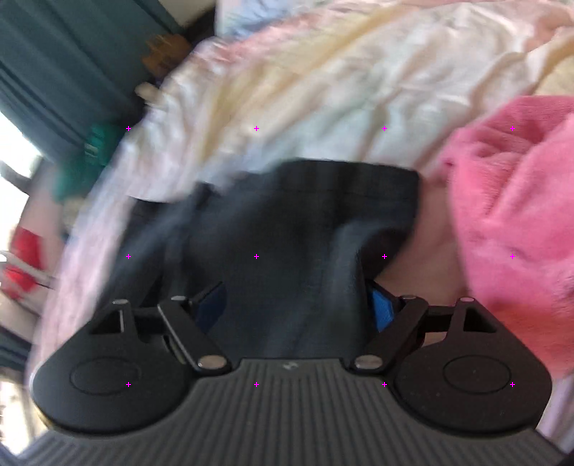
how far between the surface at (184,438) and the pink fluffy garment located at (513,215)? 15.0 cm.
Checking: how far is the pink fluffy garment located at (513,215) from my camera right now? 9.9 cm.
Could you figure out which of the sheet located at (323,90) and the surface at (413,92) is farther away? The sheet located at (323,90).
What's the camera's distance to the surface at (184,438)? 3.3 cm.
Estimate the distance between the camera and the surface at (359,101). 27.7 cm.
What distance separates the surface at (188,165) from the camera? 38.4 cm.
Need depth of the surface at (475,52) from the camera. 20.2 cm.
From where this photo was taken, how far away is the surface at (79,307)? 38.5 cm.
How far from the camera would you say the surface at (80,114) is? 115.7 cm.
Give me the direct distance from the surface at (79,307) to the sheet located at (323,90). 57.7 cm.
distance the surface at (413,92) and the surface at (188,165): 32.7 cm.
